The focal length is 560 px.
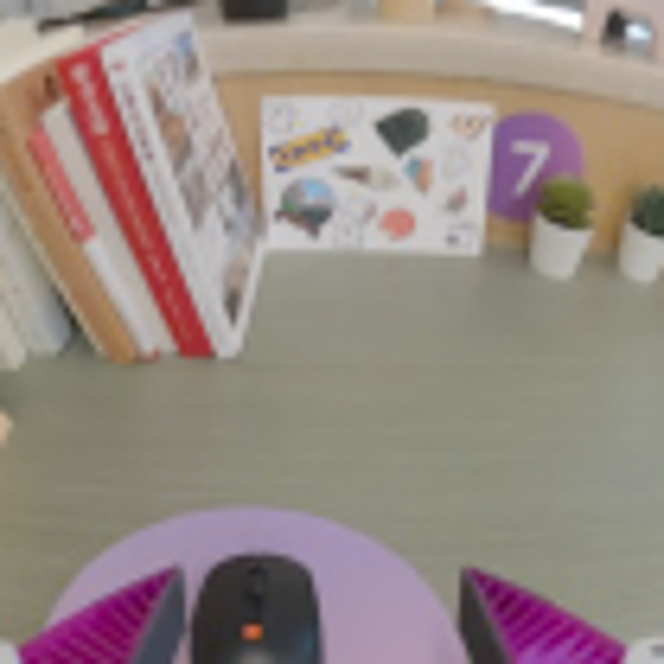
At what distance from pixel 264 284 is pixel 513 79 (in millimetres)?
298

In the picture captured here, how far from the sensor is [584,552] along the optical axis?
29.7 centimetres

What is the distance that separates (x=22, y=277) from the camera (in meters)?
0.382

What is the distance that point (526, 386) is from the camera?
40.7 cm

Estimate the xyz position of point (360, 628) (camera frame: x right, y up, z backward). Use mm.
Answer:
(16, -154, -262)

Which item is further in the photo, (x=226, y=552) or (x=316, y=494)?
(x=316, y=494)

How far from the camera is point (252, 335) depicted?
451mm

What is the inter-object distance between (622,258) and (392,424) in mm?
332

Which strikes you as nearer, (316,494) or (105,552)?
(105,552)

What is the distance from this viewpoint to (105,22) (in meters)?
0.630

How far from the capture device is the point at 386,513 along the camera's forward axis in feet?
1.065

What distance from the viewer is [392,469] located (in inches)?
13.80

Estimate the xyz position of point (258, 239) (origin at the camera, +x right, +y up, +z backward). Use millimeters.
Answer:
(-70, 89, -527)

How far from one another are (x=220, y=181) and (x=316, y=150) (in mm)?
105

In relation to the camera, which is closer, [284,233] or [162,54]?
[162,54]

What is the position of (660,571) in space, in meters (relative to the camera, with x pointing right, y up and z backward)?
(0.208, -0.146, -0.281)

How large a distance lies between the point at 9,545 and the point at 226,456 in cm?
15.9

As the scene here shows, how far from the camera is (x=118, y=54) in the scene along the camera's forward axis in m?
0.282

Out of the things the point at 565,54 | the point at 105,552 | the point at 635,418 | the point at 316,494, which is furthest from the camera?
the point at 565,54

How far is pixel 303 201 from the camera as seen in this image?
521mm

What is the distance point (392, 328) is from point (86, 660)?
382 mm

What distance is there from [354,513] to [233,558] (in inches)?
3.30

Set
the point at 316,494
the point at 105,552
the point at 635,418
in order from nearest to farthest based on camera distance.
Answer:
the point at 105,552, the point at 316,494, the point at 635,418
